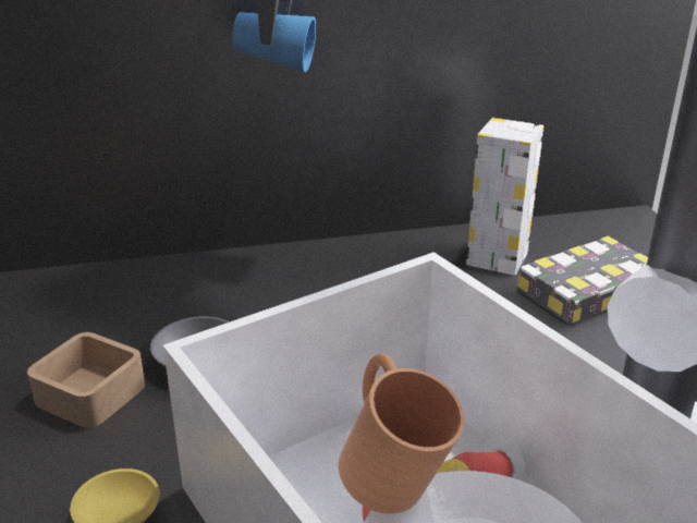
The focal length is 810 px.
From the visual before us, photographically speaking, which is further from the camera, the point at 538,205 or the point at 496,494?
the point at 538,205

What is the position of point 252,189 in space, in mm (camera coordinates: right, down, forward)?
(-139, -105, 1166)

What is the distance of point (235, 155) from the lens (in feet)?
3.725

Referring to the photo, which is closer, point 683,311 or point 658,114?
point 683,311

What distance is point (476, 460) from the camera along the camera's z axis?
74.2 cm

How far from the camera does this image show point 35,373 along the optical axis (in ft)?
2.868

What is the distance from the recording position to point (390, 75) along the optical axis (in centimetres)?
112.8

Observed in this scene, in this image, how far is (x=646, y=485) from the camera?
664 mm

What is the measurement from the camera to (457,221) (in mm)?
1270

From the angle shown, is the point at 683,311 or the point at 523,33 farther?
the point at 523,33

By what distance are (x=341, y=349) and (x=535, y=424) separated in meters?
0.201

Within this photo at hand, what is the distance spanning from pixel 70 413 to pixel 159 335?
144 millimetres

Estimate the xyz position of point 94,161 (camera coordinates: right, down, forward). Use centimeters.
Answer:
(-34.5, -13.5, 109.5)

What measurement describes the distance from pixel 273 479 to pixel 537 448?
1.028 feet

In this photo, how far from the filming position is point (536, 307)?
1066mm

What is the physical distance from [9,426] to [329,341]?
363mm

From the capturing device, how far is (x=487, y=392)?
816mm
